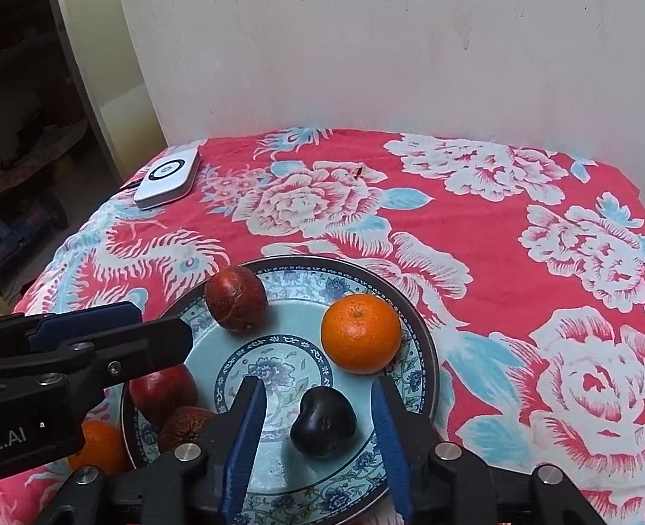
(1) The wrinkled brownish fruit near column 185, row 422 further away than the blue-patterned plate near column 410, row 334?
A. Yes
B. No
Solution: B.
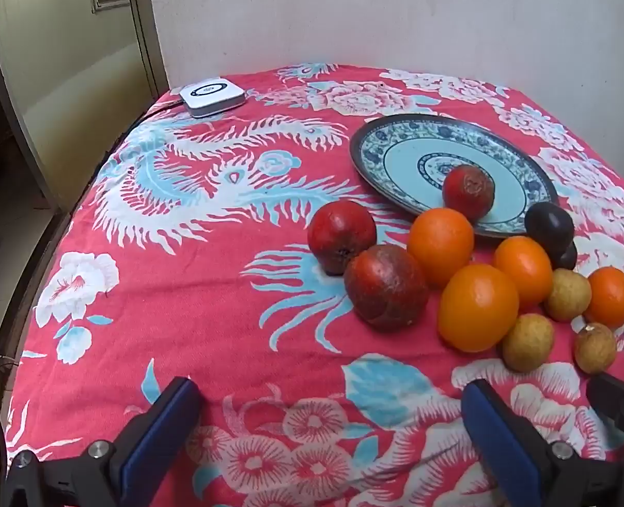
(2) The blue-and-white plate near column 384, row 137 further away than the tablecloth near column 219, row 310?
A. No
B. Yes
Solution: B.
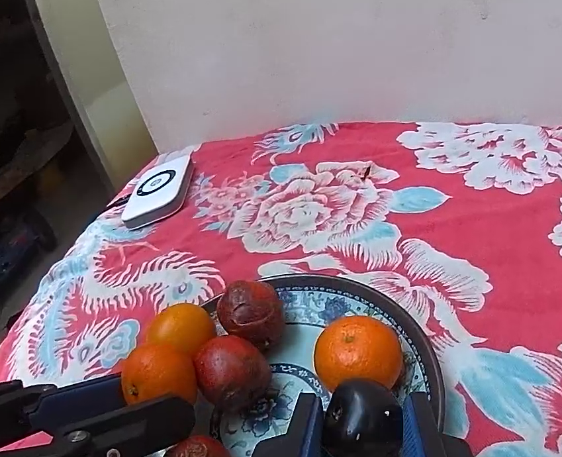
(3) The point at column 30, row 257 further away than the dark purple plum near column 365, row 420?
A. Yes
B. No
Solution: A.
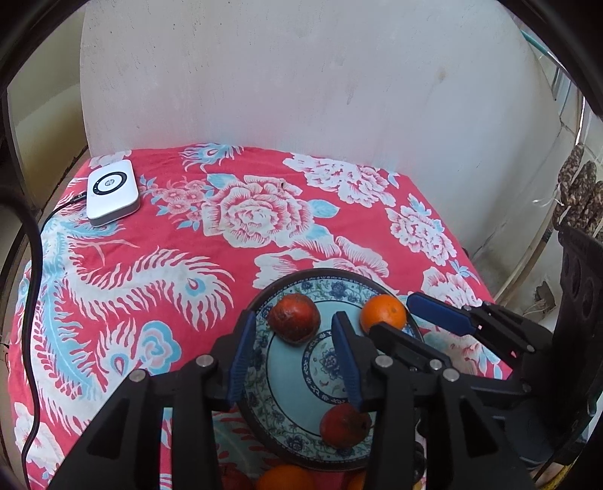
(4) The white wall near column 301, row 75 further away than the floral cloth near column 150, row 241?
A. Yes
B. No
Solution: A.
